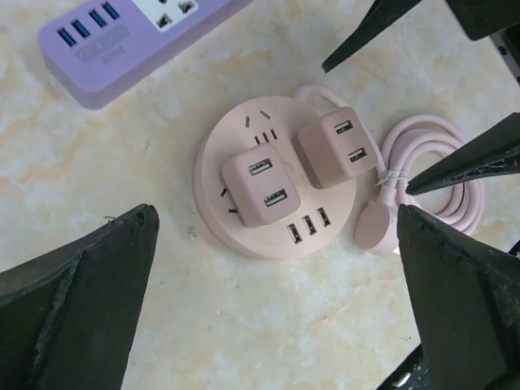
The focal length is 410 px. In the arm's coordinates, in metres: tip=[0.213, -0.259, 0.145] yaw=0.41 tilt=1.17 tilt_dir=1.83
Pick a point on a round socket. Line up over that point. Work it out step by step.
Round socket: pixel (268, 120)
Where the gripper would land: (209, 242)
Offset right in the picture: about 0.029 m
Offset up in the picture: about 0.079 m
Picture right, in the arm's axes = (cos(yaw), sin(yaw)) = (cos(0.41), sin(0.41)) = (0.917, 0.399)
Picture up, in the arm's axes = (-sin(yaw), cos(yaw)) = (-0.399, 0.917)
Move = offset right * picture right + offset up * picture up = 0.029 * (0.917, 0.399) + 0.079 * (-0.399, 0.917) = (-0.005, 0.084) m
New position = tip + move = (0.213, -0.259) + (-0.005, 0.084) = (0.208, -0.175) m
Length of the move = sqrt((-0.005)^2 + 0.084^2) = 0.084 m
Lined up before the move (within 0.02 m)? 0.084 >= 0.02, so no
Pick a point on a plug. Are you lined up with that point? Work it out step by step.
Plug: pixel (259, 183)
Where the gripper would land: (209, 242)
Offset right in the picture: about 0.011 m
Offset up in the picture: about 0.025 m
Picture right, in the arm's axes = (cos(yaw), sin(yaw)) = (cos(0.41), sin(0.41)) = (0.917, 0.399)
Picture up, in the arm's axes = (-sin(yaw), cos(yaw)) = (-0.399, 0.917)
Move = offset right * picture right + offset up * picture up = 0.011 * (0.917, 0.399) + 0.025 * (-0.399, 0.917) = (0.000, 0.027) m
New position = tip + move = (0.213, -0.259) + (0.000, 0.027) = (0.213, -0.232) m
Length of the move = sqrt(0.000^2 + 0.027^2) = 0.027 m
Lined up (within 0.02 m)? 0.027 >= 0.02, so no
